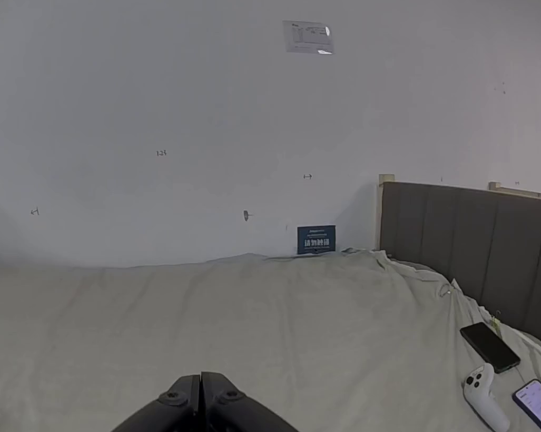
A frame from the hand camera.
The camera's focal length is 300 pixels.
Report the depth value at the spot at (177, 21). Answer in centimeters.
110.3 centimeters
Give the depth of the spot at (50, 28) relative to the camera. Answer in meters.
0.982 meters
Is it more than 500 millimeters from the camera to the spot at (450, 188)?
yes
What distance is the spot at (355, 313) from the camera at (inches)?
26.9 inches
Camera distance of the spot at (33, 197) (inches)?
42.2 inches
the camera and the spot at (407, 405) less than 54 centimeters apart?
yes
